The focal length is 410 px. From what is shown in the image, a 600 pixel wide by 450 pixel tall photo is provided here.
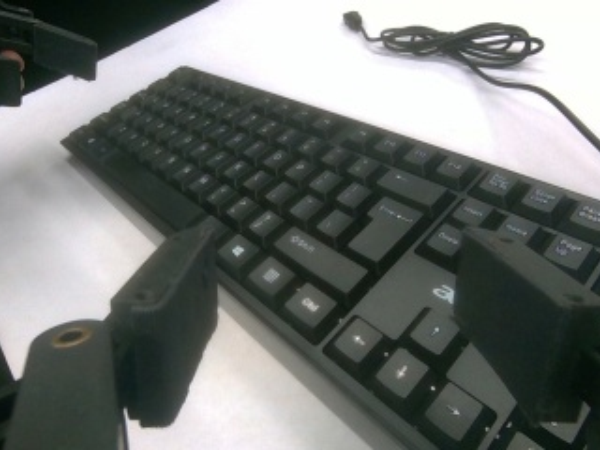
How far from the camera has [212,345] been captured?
0.18 m

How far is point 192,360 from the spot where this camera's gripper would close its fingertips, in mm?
48

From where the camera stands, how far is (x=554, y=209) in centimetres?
16.5

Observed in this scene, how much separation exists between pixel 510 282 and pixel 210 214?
170mm

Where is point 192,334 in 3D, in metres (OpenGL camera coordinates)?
(-0.021, -0.021, -0.079)

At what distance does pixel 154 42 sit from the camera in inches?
19.59

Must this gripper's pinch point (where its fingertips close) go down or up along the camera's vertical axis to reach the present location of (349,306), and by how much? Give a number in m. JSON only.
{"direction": "down", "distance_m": 0.024}

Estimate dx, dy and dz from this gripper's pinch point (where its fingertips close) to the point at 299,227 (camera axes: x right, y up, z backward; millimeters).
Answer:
(-9, 7, -86)

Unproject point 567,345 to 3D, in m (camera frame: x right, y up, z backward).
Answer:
(0.044, -0.020, -0.066)

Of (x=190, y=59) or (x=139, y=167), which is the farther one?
(x=190, y=59)

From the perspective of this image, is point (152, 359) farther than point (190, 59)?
No

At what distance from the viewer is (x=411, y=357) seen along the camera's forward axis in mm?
139

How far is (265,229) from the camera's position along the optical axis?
7.67 inches

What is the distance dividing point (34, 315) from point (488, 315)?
0.738ft

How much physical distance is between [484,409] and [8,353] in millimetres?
216

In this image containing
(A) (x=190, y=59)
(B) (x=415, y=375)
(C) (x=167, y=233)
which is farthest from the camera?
(A) (x=190, y=59)

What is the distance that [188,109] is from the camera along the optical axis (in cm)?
30.3

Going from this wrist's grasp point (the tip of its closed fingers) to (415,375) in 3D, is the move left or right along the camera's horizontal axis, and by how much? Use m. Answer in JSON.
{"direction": "right", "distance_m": 0.030}

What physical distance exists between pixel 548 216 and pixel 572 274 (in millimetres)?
28

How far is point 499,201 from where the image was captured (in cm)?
17.7

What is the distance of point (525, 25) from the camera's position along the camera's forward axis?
32.9 centimetres

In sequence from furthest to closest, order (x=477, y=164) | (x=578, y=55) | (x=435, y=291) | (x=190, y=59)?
(x=190, y=59), (x=578, y=55), (x=477, y=164), (x=435, y=291)

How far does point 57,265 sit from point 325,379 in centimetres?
17.8

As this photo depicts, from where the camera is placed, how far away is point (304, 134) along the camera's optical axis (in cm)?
24.4

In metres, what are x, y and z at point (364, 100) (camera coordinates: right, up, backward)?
(0.048, 0.092, -0.301)

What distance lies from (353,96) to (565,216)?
0.600 feet

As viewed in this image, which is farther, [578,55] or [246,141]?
[578,55]
